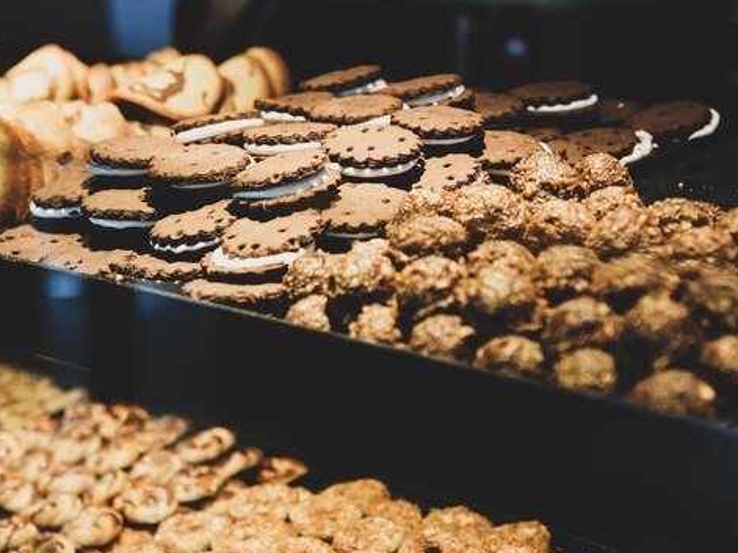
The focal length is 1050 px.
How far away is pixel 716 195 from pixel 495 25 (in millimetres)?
1876

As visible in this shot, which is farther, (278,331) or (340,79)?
(340,79)

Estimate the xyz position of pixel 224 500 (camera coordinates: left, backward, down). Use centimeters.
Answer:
(29, -210, 45)

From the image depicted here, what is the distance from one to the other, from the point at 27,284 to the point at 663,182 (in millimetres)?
1195

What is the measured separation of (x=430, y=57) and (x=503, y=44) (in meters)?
0.79

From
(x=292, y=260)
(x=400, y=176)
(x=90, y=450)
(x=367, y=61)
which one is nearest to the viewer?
(x=292, y=260)

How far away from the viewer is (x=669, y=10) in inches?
163

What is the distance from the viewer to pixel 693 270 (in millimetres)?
1375

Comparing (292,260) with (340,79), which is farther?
(340,79)

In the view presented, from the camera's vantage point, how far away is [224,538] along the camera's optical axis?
196 centimetres

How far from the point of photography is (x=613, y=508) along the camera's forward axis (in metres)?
1.74

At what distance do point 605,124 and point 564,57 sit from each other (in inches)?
53.4

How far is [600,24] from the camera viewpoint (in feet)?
12.5

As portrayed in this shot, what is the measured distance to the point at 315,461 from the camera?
2161 millimetres

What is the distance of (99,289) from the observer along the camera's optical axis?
1536 millimetres

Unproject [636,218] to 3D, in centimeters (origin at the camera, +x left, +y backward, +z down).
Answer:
(-40, -156, -9)

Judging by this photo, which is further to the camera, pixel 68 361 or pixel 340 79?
pixel 340 79

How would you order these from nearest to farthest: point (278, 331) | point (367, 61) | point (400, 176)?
1. point (278, 331)
2. point (400, 176)
3. point (367, 61)

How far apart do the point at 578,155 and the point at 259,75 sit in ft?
3.30

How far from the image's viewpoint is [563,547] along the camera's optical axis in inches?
70.5

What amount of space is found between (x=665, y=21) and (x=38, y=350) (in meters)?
3.00

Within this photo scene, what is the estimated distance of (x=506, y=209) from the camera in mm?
1629

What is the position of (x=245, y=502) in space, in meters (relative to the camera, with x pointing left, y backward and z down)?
(0.24, -2.06, 0.44)
